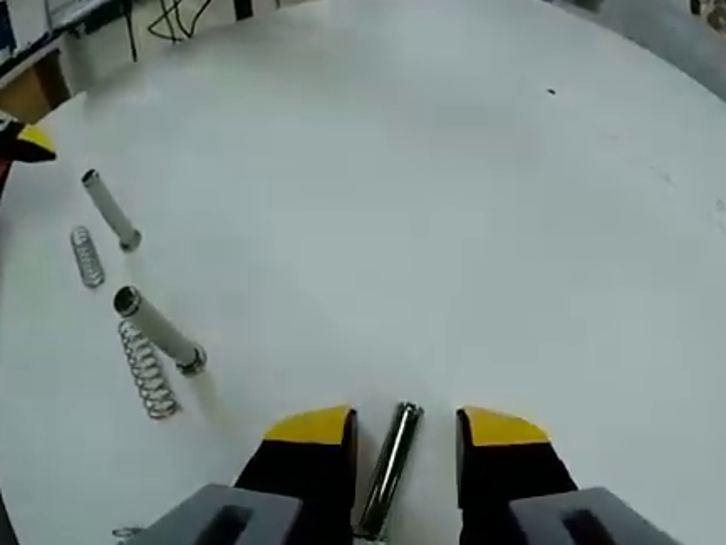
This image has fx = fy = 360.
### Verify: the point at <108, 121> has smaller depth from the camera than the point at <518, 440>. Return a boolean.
false

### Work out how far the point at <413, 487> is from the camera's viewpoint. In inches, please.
4.7

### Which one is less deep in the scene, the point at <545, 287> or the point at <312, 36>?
point at <545, 287>

